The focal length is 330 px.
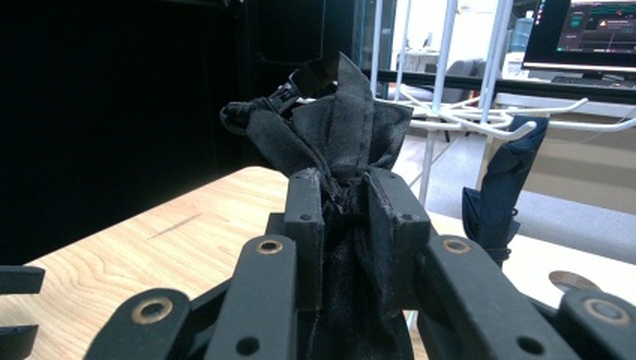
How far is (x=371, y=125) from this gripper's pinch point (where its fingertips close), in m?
0.028

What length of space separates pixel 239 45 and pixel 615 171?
5.061 feet

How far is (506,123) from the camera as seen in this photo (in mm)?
184

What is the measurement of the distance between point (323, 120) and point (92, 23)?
1.136 m

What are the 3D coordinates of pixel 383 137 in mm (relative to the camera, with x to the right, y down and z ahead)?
(25, -16, 122)

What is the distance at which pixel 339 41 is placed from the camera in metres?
1.340

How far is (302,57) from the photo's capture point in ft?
4.373

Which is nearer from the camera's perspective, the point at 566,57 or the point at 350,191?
the point at 350,191

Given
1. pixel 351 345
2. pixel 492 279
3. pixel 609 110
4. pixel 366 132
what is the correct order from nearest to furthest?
1. pixel 492 279
2. pixel 351 345
3. pixel 366 132
4. pixel 609 110

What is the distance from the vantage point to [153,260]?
38.9cm

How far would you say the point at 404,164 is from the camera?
8.280ft

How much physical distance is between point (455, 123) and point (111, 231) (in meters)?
0.453

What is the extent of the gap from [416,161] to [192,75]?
73.48 inches

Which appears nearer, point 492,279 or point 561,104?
point 492,279

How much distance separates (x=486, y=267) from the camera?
0.064m

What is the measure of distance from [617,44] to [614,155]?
54.1cm

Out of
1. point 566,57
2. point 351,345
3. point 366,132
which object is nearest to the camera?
point 351,345

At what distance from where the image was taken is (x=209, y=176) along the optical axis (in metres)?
1.437

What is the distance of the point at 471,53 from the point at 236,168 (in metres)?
3.583

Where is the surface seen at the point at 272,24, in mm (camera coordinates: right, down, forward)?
(-186, -642, 1346)

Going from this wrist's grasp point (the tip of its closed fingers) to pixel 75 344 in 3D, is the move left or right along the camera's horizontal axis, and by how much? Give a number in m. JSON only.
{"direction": "left", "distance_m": 0.219}

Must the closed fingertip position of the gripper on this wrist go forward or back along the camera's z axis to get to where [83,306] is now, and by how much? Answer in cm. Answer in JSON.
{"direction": "forward", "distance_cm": 20.7}

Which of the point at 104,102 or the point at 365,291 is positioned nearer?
the point at 365,291

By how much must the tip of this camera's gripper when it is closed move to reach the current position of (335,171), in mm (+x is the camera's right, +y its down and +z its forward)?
(-3, -9, 1)

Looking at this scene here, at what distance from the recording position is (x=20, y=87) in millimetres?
845

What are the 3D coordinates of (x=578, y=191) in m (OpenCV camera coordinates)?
(1.025, 0.046, 1.271)

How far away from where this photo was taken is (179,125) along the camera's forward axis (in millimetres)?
1256
